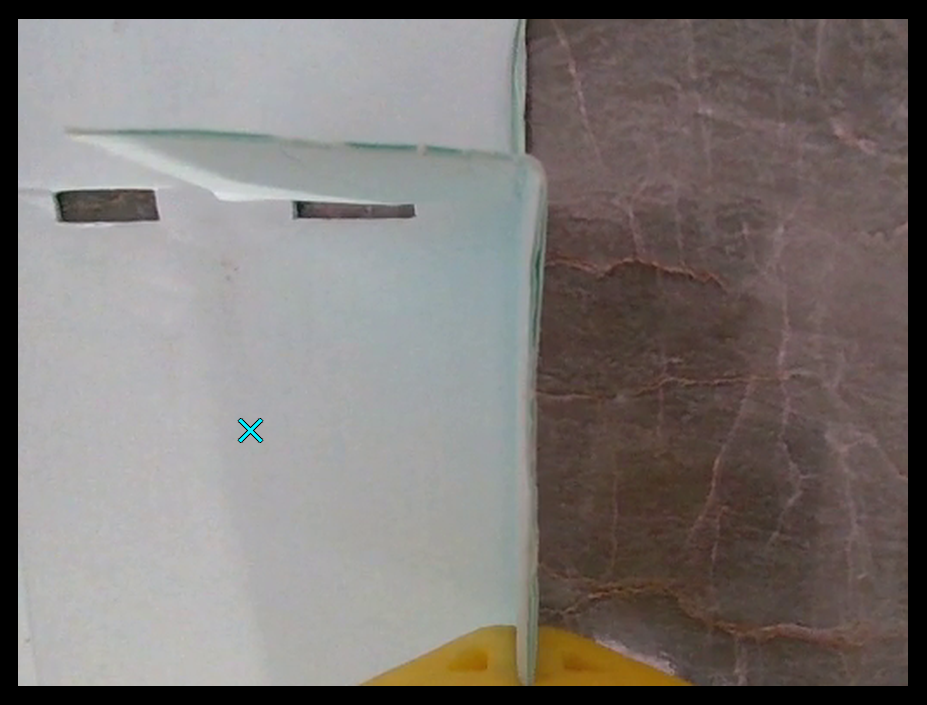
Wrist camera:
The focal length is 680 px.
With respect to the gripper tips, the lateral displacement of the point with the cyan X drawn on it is 0.048 m left.
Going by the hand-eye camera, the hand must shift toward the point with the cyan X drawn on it up.
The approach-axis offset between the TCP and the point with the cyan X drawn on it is 0.033 m.
